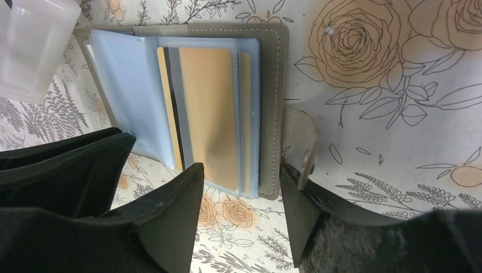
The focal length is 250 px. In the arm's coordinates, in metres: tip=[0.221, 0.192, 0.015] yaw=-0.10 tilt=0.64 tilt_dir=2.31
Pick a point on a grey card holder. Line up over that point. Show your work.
Grey card holder: at (270, 33)
Going straight down, the gripper lands at: (244, 166)
Gap right in the image ≈ 0.010 m
Gap up in the image ≈ 0.075 m
Image right, in the arm's axes = (cos(yaw), sin(yaw)) = (cos(-0.10), sin(-0.10)) = (0.995, -0.100)
Image up, in the arm's axes = (-sin(yaw), cos(yaw)) = (0.100, 0.995)
Move = gap right × image right + gap up × image up = 0.010 × (0.995, -0.100) + 0.075 × (0.100, 0.995) = (0.017, 0.074) m
Goal = tip + move = (0.221, 0.192) + (0.017, 0.074) = (0.238, 0.266) m
Distance to move = √(0.017² + 0.074²) = 0.076 m
Lined up to begin with (within 0.02 m)? 0.076 ≥ 0.02, so no
